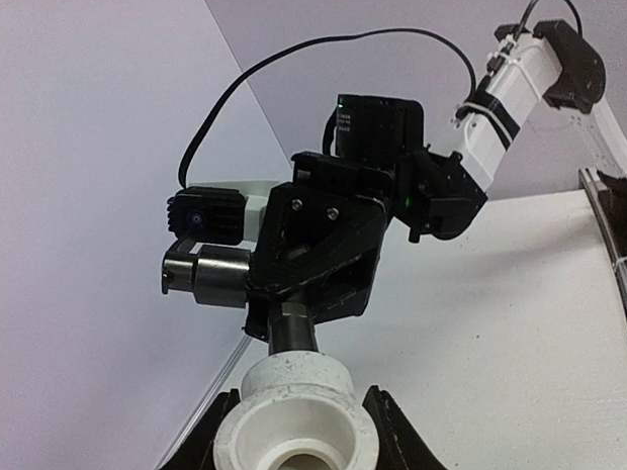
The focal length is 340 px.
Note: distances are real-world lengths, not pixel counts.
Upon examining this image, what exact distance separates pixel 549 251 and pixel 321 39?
656 millimetres

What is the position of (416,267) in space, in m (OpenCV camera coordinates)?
(0.209, 0.066, 0.680)

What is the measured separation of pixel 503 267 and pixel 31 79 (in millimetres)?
892

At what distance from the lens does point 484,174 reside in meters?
0.279

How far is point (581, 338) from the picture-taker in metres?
0.381

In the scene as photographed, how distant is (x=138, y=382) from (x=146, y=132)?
0.470 m

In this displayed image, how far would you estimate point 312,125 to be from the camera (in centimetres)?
86.1

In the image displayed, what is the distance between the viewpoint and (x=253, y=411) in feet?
0.234

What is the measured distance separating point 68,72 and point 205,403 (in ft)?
2.243

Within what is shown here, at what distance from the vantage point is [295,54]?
746 mm

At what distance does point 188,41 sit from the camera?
2.237 feet

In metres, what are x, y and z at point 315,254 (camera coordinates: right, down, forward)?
(0.001, 0.009, 0.157)

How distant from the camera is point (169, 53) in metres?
0.636

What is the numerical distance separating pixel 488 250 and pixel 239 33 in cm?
77.5

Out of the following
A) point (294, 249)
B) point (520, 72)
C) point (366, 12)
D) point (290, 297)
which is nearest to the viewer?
point (290, 297)

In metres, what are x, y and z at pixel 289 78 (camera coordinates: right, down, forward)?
(-0.058, -0.390, 0.795)

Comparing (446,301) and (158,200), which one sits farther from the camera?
(158,200)

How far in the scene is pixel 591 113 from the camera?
327 millimetres

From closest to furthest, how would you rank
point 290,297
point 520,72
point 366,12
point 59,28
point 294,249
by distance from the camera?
point 290,297, point 294,249, point 520,72, point 59,28, point 366,12

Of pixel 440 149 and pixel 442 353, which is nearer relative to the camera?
pixel 440 149

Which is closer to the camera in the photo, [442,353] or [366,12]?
[442,353]

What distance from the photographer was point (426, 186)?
267 millimetres

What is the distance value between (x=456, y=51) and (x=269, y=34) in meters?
0.439
